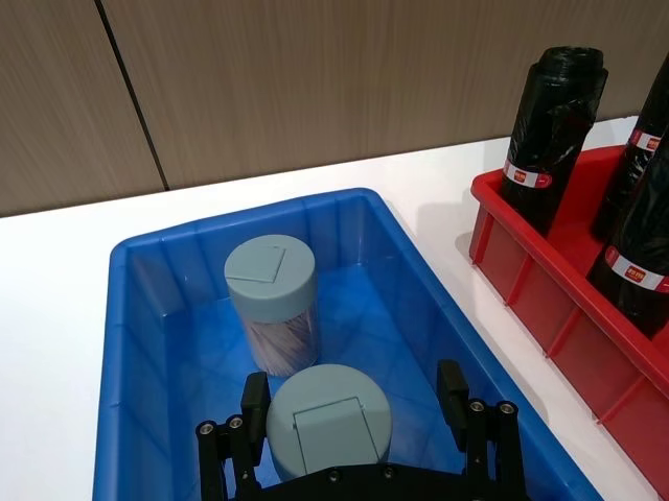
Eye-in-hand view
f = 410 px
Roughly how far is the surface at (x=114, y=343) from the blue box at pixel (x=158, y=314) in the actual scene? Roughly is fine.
Close to 9 cm.

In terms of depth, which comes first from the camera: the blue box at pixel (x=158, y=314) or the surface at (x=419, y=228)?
Going with the blue box at pixel (x=158, y=314).

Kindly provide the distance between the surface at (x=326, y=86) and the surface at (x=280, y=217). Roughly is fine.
It's about 19 cm.

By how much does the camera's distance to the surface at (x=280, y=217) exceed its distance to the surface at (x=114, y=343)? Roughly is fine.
My estimate is 8 cm.

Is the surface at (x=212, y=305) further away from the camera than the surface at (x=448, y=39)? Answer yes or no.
no

